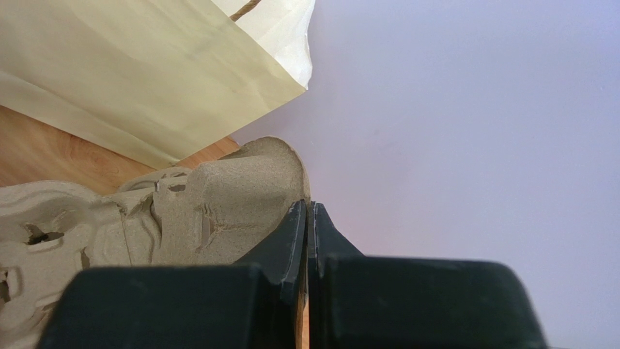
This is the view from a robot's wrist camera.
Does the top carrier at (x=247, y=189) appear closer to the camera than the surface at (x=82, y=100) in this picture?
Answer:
Yes.
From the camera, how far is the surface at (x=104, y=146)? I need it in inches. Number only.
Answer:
14.4
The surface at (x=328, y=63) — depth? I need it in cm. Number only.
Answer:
33.8
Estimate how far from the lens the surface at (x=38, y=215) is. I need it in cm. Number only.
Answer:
26.0
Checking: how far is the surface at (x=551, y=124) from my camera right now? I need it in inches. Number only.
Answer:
11.1
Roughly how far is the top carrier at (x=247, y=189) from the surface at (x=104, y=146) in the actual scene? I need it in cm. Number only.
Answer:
29.1
